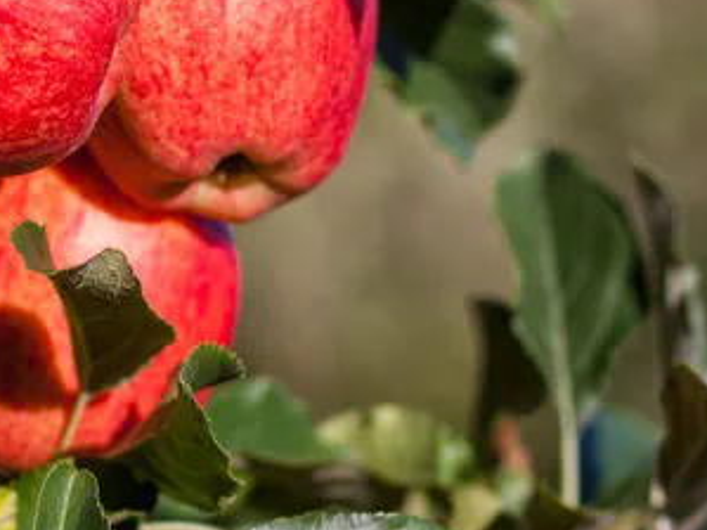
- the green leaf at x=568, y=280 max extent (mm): 87
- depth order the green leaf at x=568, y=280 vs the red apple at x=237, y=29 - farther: green leaf
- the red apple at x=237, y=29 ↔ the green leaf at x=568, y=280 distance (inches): 6.5
